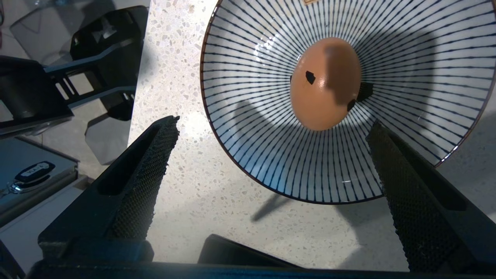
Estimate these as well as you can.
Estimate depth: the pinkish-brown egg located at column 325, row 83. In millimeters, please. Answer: I'd say 142 millimeters.
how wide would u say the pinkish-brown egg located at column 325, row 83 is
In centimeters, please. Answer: Approximately 4.1 centimeters.
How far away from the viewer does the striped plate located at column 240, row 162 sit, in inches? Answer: Somewhere near 7.5 inches.
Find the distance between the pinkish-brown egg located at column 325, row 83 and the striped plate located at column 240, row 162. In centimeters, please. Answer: I get 8.6 centimeters.
